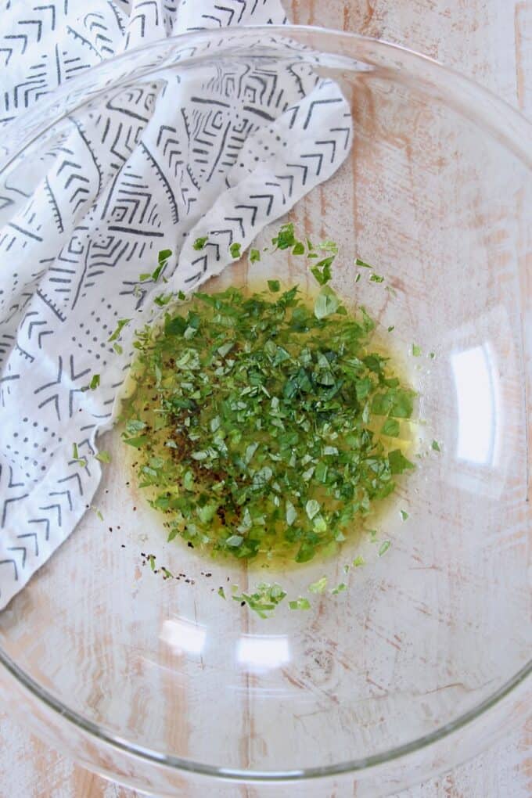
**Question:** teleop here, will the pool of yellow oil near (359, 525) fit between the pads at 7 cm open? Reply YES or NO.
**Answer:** NO

